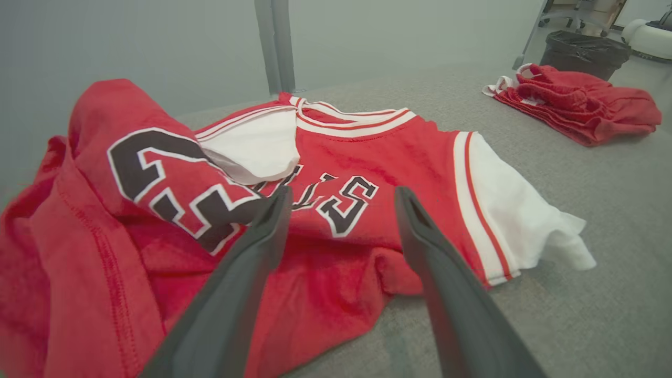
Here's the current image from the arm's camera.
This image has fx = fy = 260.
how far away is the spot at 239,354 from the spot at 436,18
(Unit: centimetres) 92.5 centimetres
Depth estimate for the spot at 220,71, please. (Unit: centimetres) 57.2 centimetres
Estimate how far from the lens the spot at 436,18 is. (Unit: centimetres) 74.8 centimetres
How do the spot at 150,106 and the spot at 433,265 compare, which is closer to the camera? The spot at 433,265
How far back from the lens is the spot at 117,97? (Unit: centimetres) 17.6 centimetres
